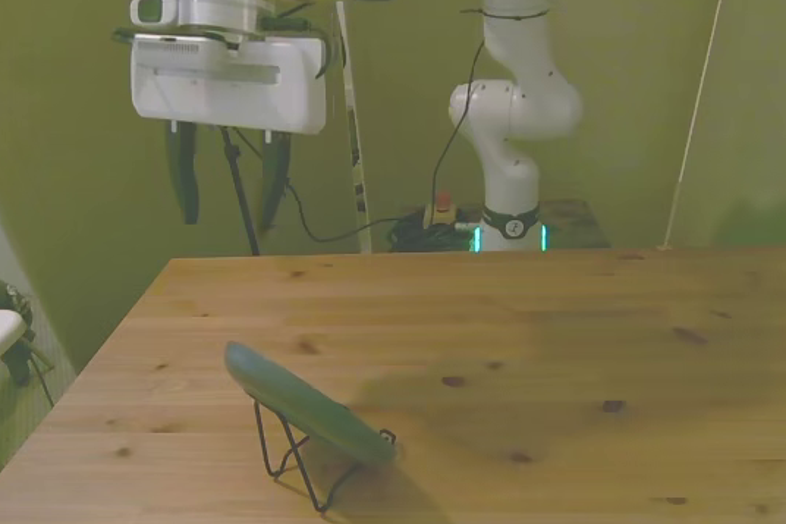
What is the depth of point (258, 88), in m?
0.50
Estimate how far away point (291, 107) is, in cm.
49.5
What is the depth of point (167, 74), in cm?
53.3
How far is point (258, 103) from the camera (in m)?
0.51
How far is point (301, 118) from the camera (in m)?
0.49
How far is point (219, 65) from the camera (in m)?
0.51
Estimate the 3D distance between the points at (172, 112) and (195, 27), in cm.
8.7
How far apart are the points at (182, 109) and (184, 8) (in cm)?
9.0
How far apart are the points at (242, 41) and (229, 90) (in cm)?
4.3
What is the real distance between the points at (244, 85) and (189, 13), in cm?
6.9
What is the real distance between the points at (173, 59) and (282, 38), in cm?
12.1
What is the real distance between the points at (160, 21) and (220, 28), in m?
0.06
